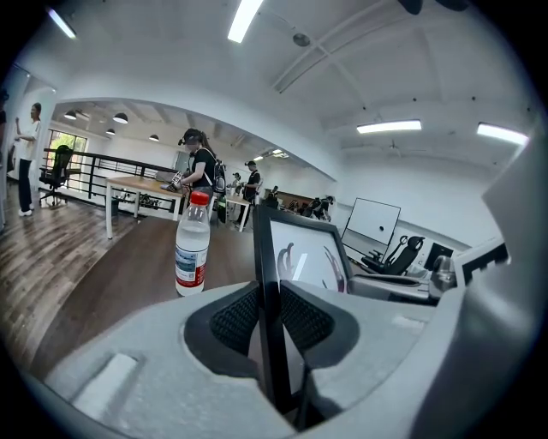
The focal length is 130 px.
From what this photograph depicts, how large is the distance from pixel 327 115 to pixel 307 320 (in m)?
3.773

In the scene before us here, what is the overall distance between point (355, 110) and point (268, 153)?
3517 millimetres

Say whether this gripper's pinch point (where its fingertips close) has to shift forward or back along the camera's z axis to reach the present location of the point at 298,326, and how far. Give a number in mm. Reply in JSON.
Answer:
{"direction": "back", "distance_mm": 32}

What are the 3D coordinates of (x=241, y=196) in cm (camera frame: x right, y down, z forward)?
(-70.9, -52.0, 306.4)

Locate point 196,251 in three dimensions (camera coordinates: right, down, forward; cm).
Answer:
(-13.4, 6.1, 21.4)

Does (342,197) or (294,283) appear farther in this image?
(342,197)

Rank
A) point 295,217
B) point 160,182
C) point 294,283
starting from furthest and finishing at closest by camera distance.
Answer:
point 160,182
point 295,217
point 294,283

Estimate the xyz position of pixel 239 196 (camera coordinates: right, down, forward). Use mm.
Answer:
(-738, -511, 3007)

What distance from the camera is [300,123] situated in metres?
2.632

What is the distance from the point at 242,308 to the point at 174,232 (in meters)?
0.547

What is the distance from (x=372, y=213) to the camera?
2.700 metres

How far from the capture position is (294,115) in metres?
2.522

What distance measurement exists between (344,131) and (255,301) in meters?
3.996

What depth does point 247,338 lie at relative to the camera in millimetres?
79

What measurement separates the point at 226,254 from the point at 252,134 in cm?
260.6

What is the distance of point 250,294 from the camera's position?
3.62 inches

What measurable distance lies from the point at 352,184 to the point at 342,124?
1.624 m

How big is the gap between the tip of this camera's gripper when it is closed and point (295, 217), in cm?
7.6

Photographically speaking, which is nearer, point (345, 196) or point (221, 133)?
point (345, 196)

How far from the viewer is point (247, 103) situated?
80.73 inches

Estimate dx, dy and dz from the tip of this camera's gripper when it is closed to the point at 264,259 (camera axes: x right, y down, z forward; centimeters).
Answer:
(-1.4, -1.4, 1.1)

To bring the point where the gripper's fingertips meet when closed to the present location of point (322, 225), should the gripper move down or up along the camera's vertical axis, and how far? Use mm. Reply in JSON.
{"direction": "up", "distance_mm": 44}

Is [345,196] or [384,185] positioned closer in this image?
[384,185]

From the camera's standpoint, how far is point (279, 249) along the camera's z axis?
0.134m

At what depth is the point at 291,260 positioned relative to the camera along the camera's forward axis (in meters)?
0.135

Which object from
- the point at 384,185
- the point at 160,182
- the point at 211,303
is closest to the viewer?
the point at 211,303

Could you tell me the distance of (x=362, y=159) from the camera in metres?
3.065
